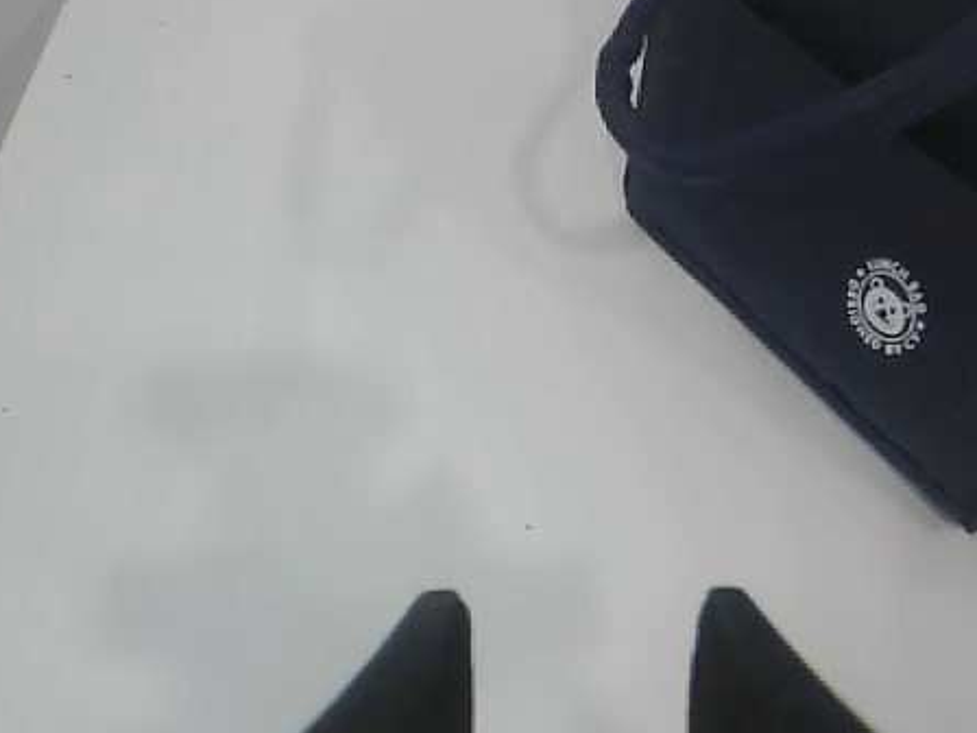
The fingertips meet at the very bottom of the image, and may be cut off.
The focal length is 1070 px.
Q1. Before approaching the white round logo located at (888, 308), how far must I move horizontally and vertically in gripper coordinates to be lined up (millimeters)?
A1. It's 108 mm to the right and 33 mm down.

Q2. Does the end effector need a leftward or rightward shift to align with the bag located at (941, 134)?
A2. My answer: right.

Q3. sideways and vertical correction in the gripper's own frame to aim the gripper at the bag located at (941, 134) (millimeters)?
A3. The alignment correction needed for the bag located at (941, 134) in gripper coordinates is 108 mm to the right and 30 mm up.

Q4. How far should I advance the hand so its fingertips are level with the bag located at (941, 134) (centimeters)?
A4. Around 22.5 cm forward.

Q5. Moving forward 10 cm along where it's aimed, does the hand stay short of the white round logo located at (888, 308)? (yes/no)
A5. yes

